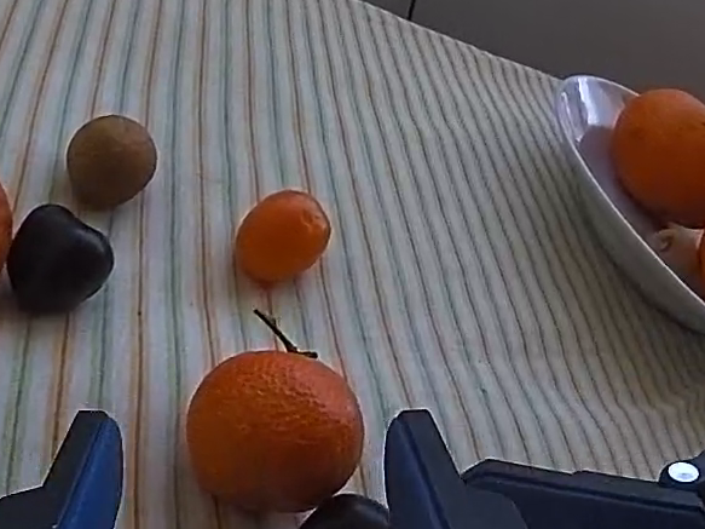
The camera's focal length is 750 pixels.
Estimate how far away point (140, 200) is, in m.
0.215
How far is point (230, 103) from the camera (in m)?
0.263
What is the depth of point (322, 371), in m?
0.152
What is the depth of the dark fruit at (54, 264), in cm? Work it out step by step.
Physical size ≈ 2.5 cm
Edges: (24, 309), (84, 221)
Size in pixels = sqrt((84 - 24)^2 + (309 - 221)^2) = 107 px
Depth = focal length * physical size / size in pixels = 750 * 2.5 / 107 = 17.5 cm
